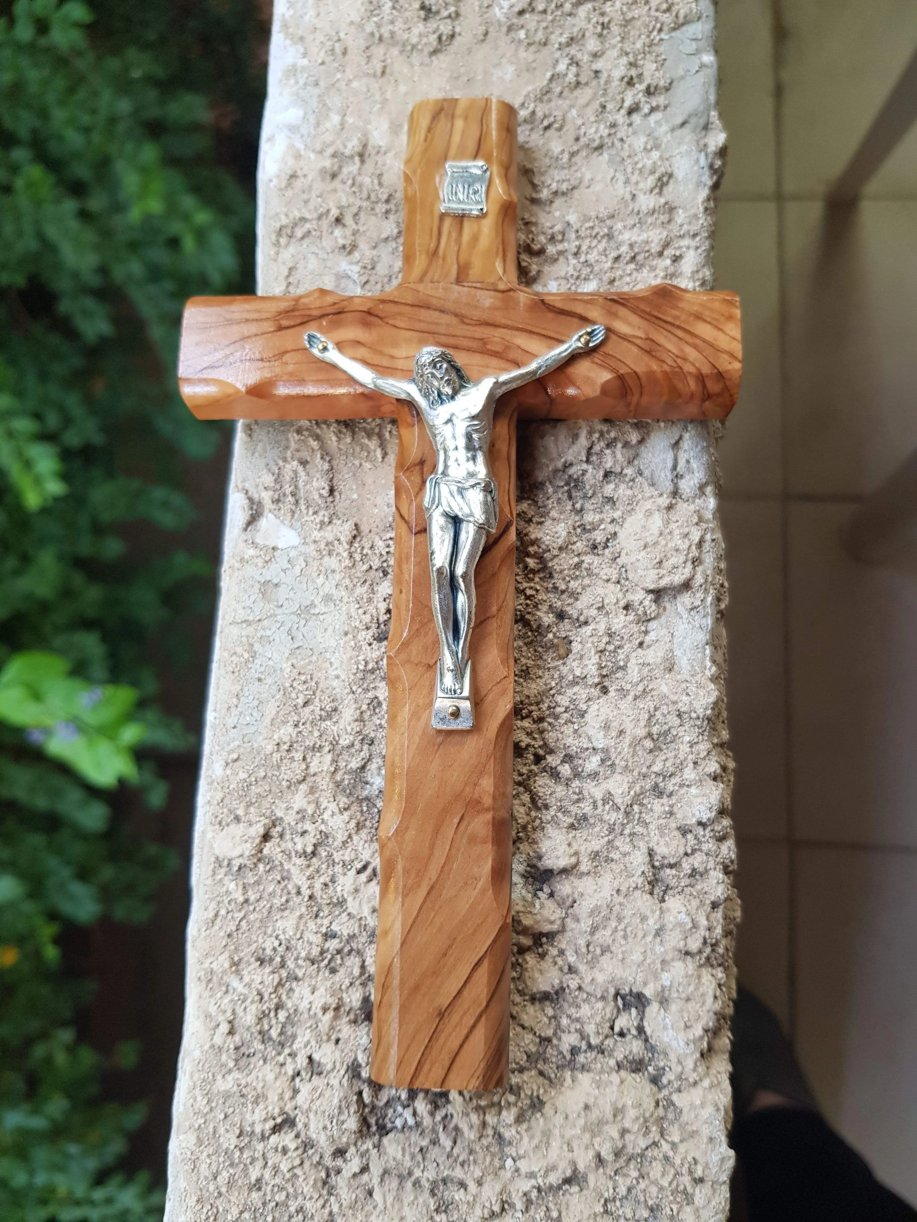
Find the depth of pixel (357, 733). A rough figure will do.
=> around 28 cm
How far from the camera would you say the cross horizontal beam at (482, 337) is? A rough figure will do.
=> around 27 cm
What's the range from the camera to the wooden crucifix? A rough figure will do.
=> around 26 cm
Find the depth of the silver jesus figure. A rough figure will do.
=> around 26 cm
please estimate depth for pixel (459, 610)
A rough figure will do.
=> around 26 cm
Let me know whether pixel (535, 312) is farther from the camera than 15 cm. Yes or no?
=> yes
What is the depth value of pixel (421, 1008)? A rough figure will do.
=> around 25 cm
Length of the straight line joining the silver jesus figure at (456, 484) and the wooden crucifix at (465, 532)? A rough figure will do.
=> around 1 cm
